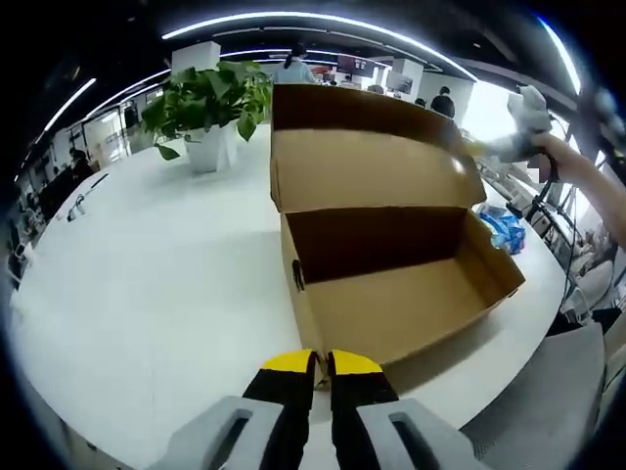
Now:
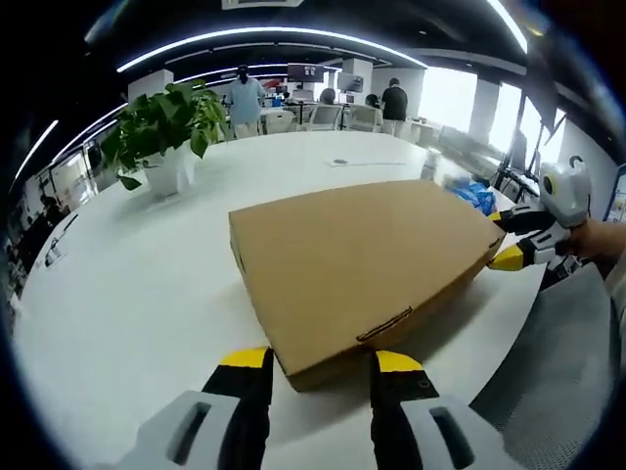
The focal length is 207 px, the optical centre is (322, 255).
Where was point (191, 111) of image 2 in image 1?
[241, 91]
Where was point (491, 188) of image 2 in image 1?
[523, 220]
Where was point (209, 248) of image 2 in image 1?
[246, 235]
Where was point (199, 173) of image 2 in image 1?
[241, 155]
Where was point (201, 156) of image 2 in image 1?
[247, 139]
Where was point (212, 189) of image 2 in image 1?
[253, 173]
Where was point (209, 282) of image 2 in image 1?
[243, 271]
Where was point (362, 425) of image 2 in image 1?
hidden
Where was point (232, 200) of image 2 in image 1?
hidden
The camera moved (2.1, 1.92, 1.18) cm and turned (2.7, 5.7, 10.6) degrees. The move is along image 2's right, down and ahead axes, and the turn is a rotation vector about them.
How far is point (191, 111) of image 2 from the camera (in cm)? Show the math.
Same point in image 1: (241, 91)
Lens distortion: too large to triangulate
Depth ≈ 31.1 cm
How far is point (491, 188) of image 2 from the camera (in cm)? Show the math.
Same point in image 1: (523, 220)
Lens distortion: too large to triangulate
Depth ≈ 63.2 cm
